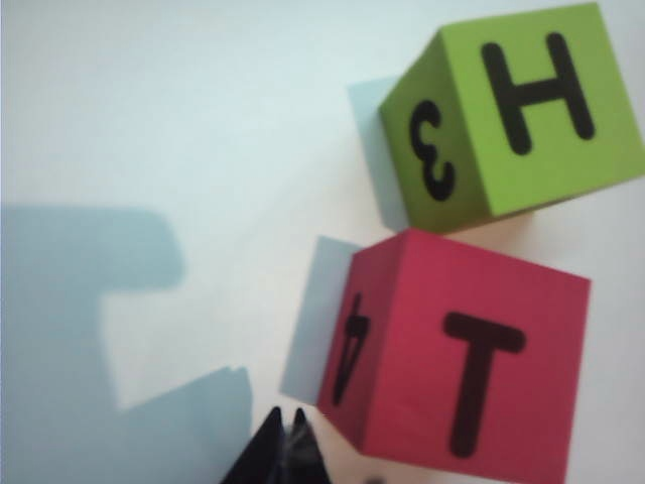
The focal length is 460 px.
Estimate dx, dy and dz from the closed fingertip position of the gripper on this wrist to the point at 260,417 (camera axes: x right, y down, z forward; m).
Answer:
(-0.012, 0.015, 0.045)

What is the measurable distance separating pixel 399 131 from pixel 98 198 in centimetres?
9.7

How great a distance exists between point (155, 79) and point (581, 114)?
0.127 m

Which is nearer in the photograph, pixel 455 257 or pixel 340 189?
pixel 455 257

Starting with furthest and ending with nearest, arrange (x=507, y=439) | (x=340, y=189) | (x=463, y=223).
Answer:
1. (x=340, y=189)
2. (x=463, y=223)
3. (x=507, y=439)

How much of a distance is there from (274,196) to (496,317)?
7.9cm

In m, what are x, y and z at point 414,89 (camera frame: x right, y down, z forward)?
(0.025, -0.046, 0.136)

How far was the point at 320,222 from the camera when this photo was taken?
0.153 meters

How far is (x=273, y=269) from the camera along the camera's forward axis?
0.148m

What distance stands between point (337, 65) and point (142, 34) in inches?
2.56

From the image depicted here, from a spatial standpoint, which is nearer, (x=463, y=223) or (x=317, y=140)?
(x=463, y=223)

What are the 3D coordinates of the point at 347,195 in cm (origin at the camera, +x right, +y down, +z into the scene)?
(0.6, -1.7, 15.7)

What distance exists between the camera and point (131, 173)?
0.468 ft

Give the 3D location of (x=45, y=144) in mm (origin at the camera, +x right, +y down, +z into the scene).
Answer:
(-86, -30, 139)

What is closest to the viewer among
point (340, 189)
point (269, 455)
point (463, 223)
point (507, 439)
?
point (269, 455)

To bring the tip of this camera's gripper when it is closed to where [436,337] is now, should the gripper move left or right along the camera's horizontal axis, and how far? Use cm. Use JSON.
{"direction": "right", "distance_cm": 3.3}

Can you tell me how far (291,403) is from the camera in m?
0.143

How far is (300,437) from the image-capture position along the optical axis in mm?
85

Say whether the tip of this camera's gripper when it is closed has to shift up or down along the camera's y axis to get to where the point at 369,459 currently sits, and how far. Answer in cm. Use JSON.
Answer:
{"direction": "down", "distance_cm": 3.0}

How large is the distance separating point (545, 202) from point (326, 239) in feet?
0.221

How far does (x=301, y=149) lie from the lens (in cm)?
15.6

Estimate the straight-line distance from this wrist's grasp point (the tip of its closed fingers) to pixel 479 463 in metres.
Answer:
0.044

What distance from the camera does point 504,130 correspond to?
0.380 ft

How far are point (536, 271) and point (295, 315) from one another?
2.85 inches

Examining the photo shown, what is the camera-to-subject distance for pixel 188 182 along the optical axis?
0.146 m

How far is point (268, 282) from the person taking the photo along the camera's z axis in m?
0.147

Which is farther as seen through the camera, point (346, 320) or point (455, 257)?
point (346, 320)
